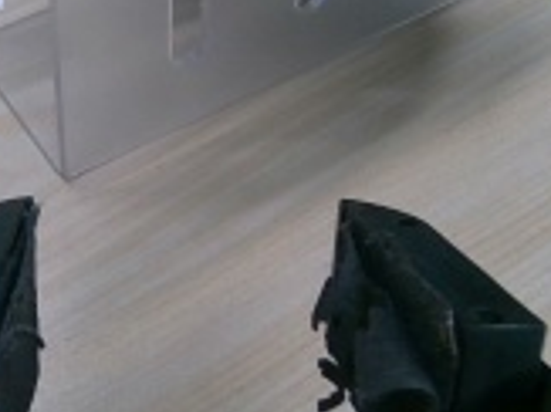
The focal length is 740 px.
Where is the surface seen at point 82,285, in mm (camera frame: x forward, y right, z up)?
(171, -46, -19)

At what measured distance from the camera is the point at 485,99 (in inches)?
9.18

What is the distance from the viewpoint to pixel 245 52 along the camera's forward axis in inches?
7.75

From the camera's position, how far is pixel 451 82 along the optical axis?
0.236m

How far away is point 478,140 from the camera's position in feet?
0.730

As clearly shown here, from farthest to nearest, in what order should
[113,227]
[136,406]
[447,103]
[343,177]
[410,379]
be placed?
[447,103] > [343,177] > [113,227] > [136,406] > [410,379]

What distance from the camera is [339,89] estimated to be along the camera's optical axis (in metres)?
0.225

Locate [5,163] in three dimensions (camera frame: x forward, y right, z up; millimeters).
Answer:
(187, -72, 11)

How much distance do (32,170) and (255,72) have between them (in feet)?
0.221

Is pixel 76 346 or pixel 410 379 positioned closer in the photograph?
pixel 410 379

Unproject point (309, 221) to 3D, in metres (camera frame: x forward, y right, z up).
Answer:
(0.194, 0.008, -0.004)

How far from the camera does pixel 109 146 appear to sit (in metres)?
0.188

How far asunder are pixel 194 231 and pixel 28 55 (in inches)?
3.01

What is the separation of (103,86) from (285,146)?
59mm

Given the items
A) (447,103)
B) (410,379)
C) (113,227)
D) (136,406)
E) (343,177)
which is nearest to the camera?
(410,379)

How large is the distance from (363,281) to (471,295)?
2.2cm

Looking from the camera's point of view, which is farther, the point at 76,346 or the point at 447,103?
the point at 447,103

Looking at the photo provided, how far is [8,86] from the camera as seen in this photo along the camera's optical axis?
201mm

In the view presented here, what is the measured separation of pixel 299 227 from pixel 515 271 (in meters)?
0.054

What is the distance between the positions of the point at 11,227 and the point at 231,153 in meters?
0.114

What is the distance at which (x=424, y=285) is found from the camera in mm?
88

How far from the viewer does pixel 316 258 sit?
0.617ft

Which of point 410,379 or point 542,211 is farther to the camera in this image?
point 542,211
